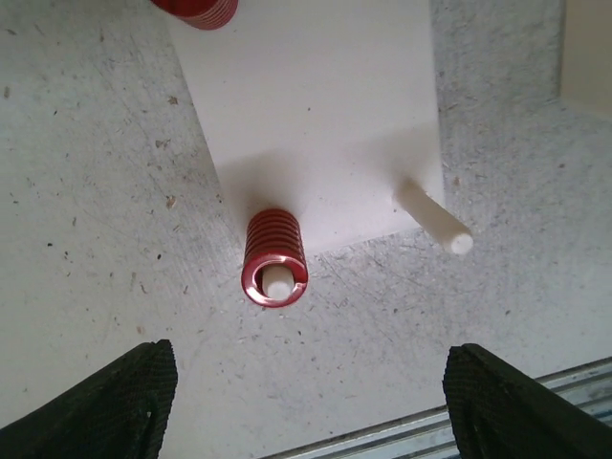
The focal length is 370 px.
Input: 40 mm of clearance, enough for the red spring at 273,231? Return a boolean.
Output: True
